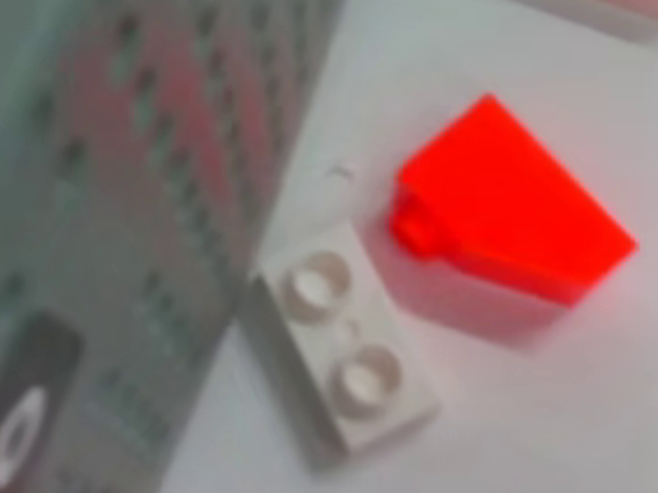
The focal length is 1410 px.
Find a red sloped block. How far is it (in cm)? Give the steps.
Position in the image: (483, 202)
Edge pixels: (426, 148), (573, 299)
Size in pixels = √((573 − 426)² + (299 − 148)²) = 211 px
Physical size ≈ 3.1 cm
Distance = focal length × physical size / size in pixels = 1410 × 3.1 / 211 = 20.7 cm
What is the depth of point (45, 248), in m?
0.10
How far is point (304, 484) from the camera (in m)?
0.21
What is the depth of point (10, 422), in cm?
10.8
